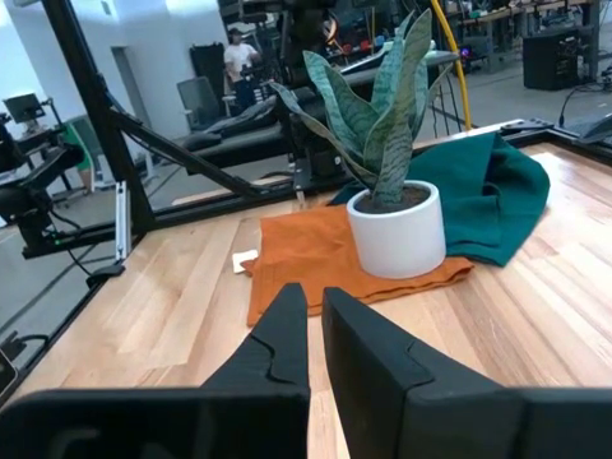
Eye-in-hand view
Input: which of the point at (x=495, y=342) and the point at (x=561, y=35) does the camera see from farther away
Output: Looks like the point at (x=561, y=35).
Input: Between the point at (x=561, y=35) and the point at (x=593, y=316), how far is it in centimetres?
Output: Estimated: 453.6 centimeters.
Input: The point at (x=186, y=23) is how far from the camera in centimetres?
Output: Its depth is about 452.0 centimeters.
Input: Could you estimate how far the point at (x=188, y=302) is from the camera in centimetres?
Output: About 49.7 centimeters.
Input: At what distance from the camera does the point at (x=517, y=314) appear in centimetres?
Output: Roughly 35.9 centimeters.
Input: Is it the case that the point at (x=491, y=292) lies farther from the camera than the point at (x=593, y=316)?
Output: Yes.
